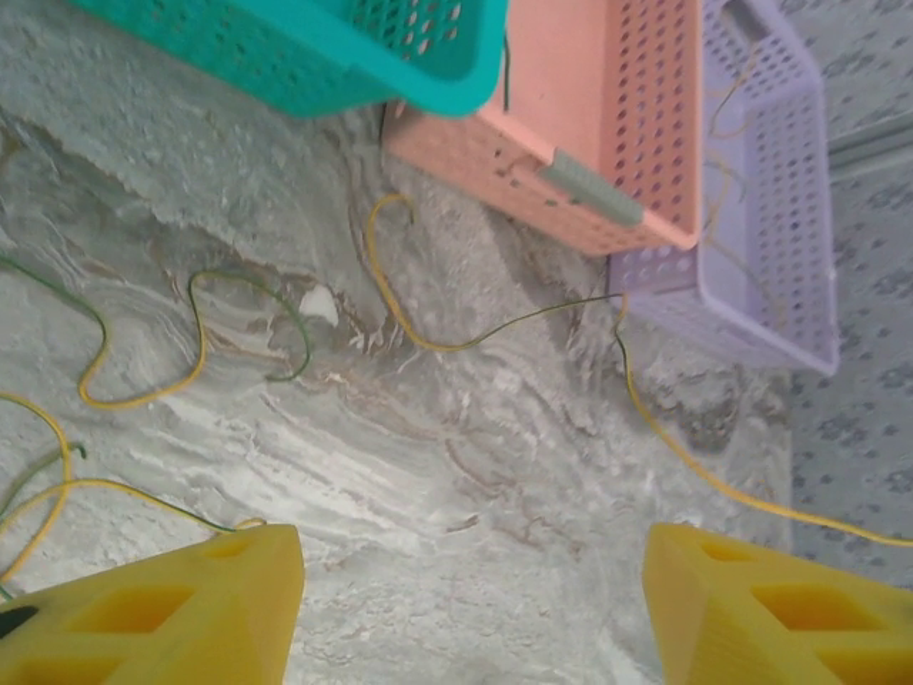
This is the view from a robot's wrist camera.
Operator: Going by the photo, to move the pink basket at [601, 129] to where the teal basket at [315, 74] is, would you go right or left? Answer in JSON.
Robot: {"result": "left"}
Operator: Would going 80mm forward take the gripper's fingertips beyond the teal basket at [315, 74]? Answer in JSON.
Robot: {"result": false}
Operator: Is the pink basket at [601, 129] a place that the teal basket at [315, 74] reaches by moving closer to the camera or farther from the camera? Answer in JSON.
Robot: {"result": "farther"}
